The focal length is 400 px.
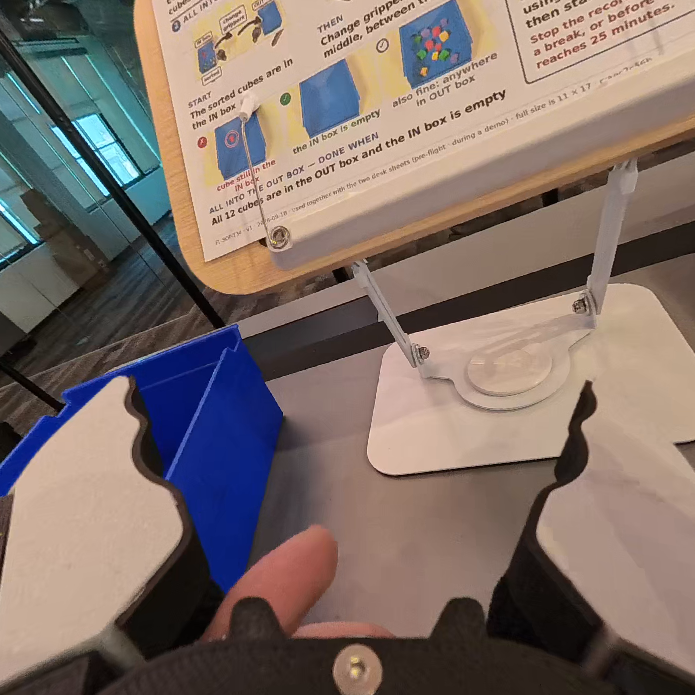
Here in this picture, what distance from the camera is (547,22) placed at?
0.636ft

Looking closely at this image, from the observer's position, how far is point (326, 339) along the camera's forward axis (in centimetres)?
48.6

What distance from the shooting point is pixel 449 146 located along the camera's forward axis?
0.204m

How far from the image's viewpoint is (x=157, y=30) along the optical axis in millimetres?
278

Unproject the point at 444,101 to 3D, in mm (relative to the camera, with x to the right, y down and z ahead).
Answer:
(47, -116, 207)

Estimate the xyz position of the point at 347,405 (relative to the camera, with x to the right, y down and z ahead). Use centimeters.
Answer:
(0.1, 5.7, 36.9)

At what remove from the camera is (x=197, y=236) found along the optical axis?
0.838 feet

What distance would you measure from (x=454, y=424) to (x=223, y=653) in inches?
10.45

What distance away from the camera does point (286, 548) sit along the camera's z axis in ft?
0.297

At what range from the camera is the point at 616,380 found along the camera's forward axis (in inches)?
10.39

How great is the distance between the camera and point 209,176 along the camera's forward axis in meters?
0.255

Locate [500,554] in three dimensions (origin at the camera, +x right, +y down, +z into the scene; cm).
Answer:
(8.6, 11.8, 21.1)

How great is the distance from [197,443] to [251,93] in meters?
0.207

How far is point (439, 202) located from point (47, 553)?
0.189m

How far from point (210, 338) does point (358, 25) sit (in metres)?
0.243

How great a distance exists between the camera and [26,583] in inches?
2.37
